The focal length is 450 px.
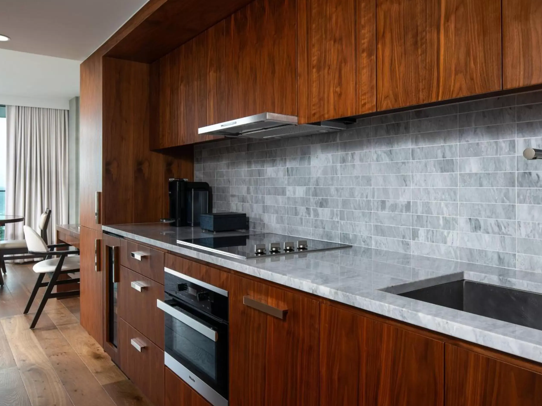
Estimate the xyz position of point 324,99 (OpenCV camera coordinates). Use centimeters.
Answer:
(21, -41, 176)

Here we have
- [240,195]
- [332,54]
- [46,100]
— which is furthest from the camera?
[46,100]

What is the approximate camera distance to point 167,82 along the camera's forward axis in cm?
311

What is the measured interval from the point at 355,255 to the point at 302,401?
66 cm

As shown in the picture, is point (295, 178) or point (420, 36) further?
point (295, 178)

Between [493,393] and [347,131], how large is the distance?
4.78ft

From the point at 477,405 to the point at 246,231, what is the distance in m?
1.99

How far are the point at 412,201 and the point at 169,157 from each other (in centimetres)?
213

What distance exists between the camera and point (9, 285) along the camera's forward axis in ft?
18.0

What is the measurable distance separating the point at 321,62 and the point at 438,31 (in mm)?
545

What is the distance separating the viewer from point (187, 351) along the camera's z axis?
6.68 feet

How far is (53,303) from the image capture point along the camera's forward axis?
4.64m

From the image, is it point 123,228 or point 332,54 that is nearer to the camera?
point 332,54

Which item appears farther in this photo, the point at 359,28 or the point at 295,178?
the point at 295,178

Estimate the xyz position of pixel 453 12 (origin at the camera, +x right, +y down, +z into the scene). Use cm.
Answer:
(53, -55, 127)

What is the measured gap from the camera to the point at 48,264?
4116 mm

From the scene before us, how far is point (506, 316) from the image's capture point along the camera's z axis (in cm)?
138

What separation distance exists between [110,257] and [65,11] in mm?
1568

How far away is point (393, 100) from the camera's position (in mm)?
1461

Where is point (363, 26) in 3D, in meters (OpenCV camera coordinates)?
(0.33, -0.63, 1.56)

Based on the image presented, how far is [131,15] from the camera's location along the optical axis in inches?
106

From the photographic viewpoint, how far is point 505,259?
1507mm

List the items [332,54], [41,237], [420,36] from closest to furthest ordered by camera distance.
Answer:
[420,36], [332,54], [41,237]
